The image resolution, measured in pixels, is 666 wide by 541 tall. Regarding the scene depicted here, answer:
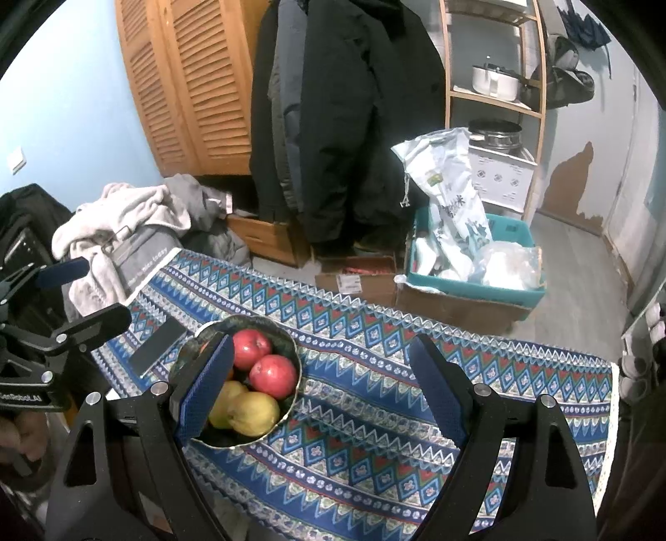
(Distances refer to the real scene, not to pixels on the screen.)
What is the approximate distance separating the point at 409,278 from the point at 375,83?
17.56 inches

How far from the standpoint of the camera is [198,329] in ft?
1.60

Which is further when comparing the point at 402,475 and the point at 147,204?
the point at 147,204

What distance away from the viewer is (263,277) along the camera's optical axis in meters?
0.53

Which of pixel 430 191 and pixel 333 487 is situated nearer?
pixel 333 487

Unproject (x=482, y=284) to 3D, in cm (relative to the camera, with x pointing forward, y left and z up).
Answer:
(49.7, -36.0, -3.3)

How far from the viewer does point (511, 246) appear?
1.508ft

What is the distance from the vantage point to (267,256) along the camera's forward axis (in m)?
1.09

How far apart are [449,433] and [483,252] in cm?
55.9

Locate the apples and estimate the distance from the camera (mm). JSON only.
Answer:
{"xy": [273, 375], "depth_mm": 328}

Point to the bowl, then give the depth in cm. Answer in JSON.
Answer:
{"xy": [287, 341], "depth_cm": 38.8}

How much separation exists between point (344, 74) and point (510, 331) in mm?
945

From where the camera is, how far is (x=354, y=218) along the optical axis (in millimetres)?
734

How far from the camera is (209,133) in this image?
0.76 m

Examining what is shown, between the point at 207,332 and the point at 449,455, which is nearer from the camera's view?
the point at 449,455

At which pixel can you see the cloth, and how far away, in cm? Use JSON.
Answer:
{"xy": [375, 416], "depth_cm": 32.0}

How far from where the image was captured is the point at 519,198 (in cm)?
56.1

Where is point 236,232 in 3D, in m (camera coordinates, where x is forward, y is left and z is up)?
(1.081, 0.378, 0.162)

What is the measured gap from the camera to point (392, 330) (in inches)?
15.95

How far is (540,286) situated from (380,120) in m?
0.52

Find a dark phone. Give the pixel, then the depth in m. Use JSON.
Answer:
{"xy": [157, 348], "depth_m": 0.446}
